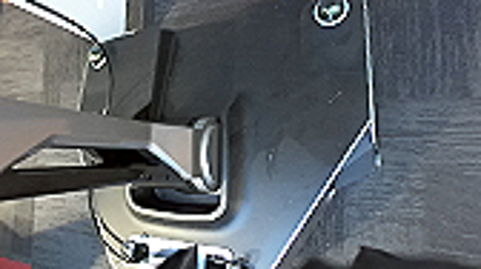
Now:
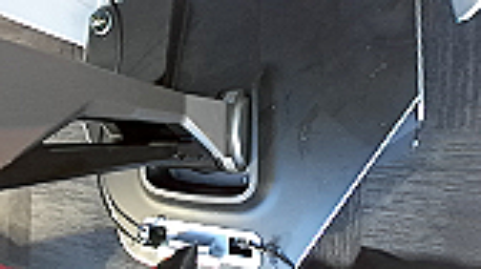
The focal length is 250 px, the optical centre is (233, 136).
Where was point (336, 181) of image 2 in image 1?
[299, 199]
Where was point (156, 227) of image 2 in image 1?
[139, 244]
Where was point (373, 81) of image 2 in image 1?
[330, 107]
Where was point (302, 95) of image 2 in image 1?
[269, 120]
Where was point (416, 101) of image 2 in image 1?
[367, 126]
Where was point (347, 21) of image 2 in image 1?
[307, 54]
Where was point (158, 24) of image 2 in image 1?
[147, 58]
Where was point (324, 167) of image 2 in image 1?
[289, 186]
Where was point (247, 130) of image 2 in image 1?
[218, 152]
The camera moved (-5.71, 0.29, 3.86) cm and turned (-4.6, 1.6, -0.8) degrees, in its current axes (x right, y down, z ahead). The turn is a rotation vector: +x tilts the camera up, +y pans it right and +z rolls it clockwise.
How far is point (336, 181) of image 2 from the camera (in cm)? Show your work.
Same point in image 1: (299, 199)
Lens distortion: small
Without the rotation = (299, 199) rotated by (4.6, -1.6, 0.8) degrees = (290, 179)
Disparity in x = 290 - 336 = -46 px
Pixels from centre = 290 - 233 = 57 px
Depth = (focal length × move right - pixels from centre × move ahead) / disparity = (250 × (-5.71) - 57 × 3.86) / (-46) = (-1427.5 - 220.02) / (-46) = -1647.52 / (-46) = 35.8 cm
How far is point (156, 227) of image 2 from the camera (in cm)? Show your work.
Same point in image 1: (139, 244)
Lens distortion: small
Without the rotation = (139, 244) rotated by (4.6, -1.6, 0.8) degrees = (133, 221)
Disparity in x = 133 - 156 = -23 px
Pixels from centre = 133 - 233 = -100 px
Depth = (focal length × move right - pixels from centre × move ahead) / disparity = (250 × (-5.71) - (-100) × 3.86) / (-23) = (-1427.5 - (-386)) / (-23) = -1041.5 / (-23) = 45.3 cm
